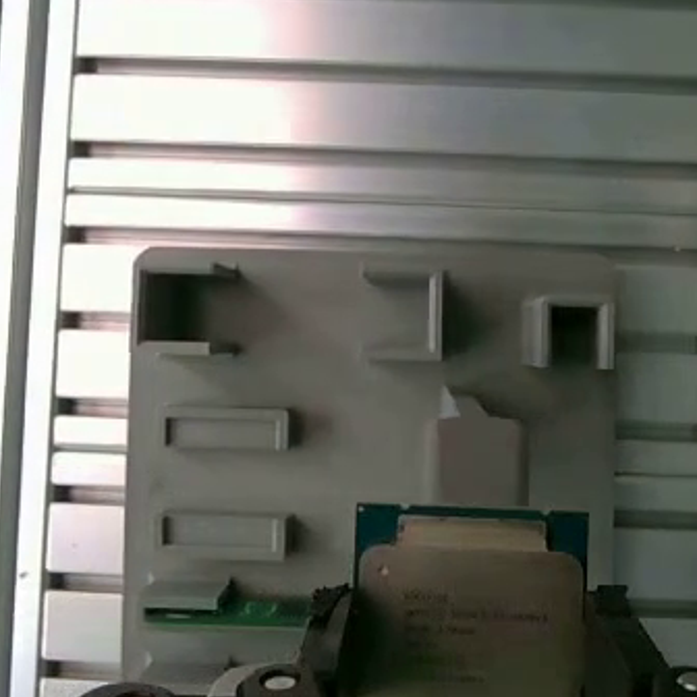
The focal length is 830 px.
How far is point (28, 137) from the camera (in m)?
0.39
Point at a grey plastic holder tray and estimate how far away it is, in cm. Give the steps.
Pixel: (301, 374)
Edge pixels: (129, 471), (612, 471)
Span in the image = 612 - 129 = 483 px
Actual span ≈ 21.6 cm
Distance = focal length * actual span / span in the image = 830 * 21.6 / 483 = 37.1 cm
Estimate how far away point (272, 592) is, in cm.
36.5
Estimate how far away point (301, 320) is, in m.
0.37
